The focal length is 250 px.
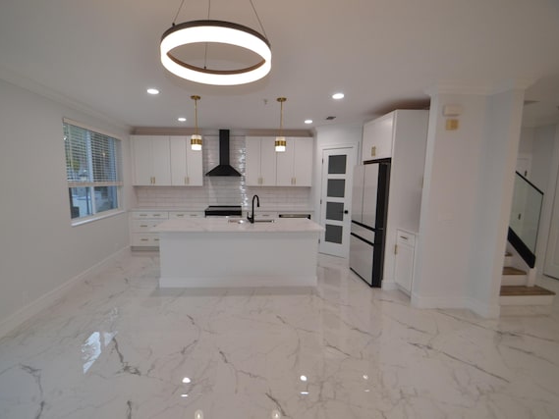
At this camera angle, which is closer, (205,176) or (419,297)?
(419,297)

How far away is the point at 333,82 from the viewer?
263cm

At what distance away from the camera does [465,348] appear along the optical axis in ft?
7.68

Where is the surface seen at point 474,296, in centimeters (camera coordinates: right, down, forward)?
(223, 101, 301)

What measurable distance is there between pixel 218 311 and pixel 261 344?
0.76m

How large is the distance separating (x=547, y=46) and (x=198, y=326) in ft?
12.3

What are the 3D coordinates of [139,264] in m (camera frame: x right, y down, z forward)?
(-2.48, 0.96, 4.20)

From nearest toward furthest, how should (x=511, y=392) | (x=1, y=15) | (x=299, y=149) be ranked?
(x=1, y=15)
(x=511, y=392)
(x=299, y=149)

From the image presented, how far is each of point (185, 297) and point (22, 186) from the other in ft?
6.91

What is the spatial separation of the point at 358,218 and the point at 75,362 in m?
3.65

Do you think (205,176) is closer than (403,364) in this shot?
No

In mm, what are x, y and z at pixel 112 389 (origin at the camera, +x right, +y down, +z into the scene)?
(-1202, 1288, 1703)

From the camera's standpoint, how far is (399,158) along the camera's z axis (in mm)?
3280

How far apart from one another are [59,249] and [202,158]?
9.81 ft

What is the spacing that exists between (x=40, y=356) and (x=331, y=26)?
342cm

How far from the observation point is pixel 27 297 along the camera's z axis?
2463mm

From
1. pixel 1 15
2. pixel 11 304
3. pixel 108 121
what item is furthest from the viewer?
pixel 108 121

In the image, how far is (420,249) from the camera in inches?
118

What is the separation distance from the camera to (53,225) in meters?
2.85

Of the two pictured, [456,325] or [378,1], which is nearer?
[378,1]

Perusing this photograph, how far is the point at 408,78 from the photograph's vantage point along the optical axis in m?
2.55

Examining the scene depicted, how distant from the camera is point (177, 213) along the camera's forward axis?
4900mm

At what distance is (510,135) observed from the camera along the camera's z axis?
2641 mm
